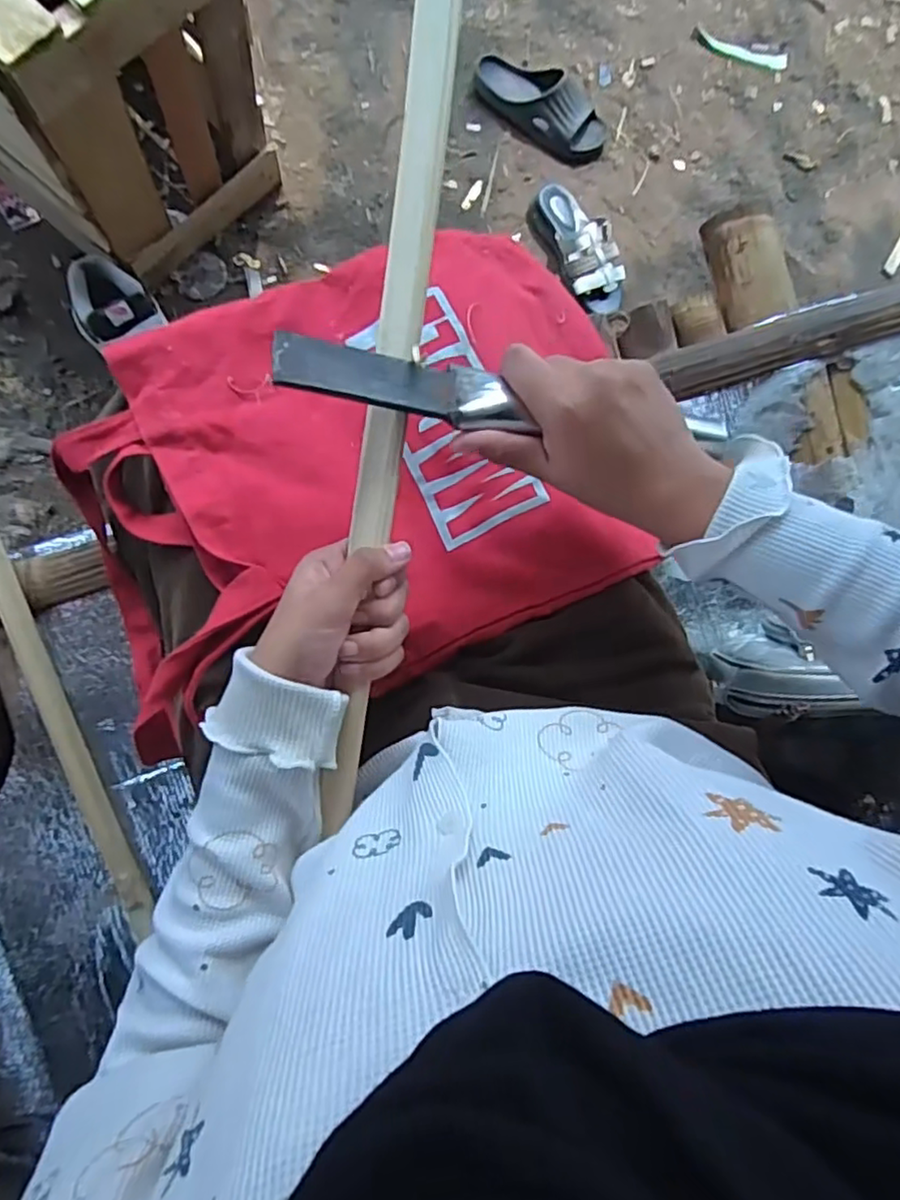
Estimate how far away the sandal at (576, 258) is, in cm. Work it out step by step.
Endpoints: (537, 193), (621, 308)
Actual size: about 24.2 cm
Size in pixels = sqrt((621 - 537)^2 + (308 - 193)^2) = 142 px
Focal length: about 640 px
Distance = focal length * actual size / size in pixels = 640 * 24.2 / 142 = 109.1 cm
